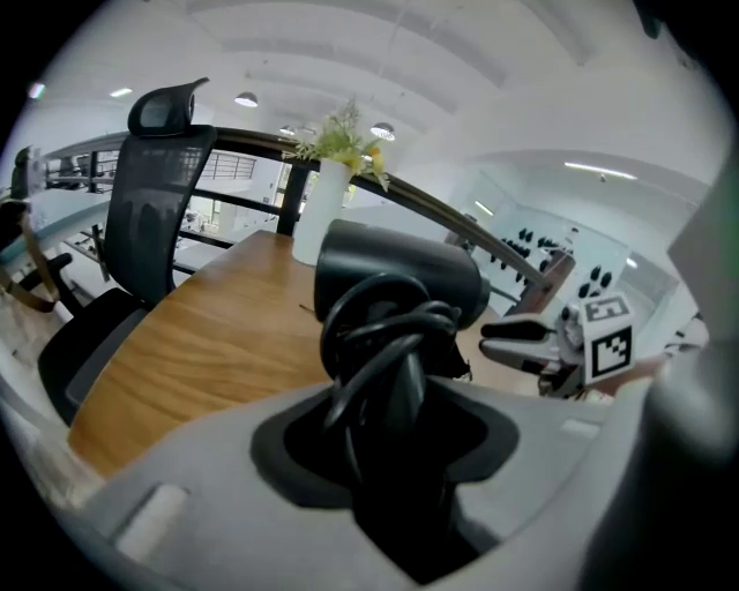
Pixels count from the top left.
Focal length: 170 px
From the lens, the black hair dryer near (398, 278) is about 0.10 m away.
Looking through the camera, pixel (363, 146) is about 0.31 m away.
Straight-line distance, pixel (318, 378) to the black hair dryer near (398, 278): 0.18 m.
The estimated depth of pixel (512, 182) from the camera is 2.87 m.
